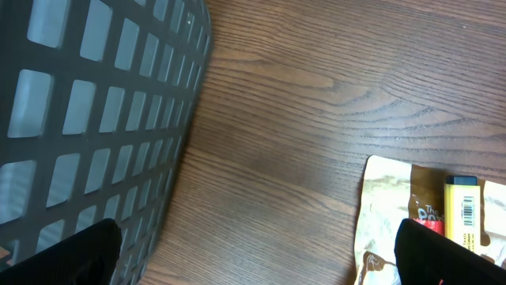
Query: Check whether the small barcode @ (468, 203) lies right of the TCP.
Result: Yes
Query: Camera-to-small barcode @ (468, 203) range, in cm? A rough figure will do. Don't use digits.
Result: Twenty-two centimetres
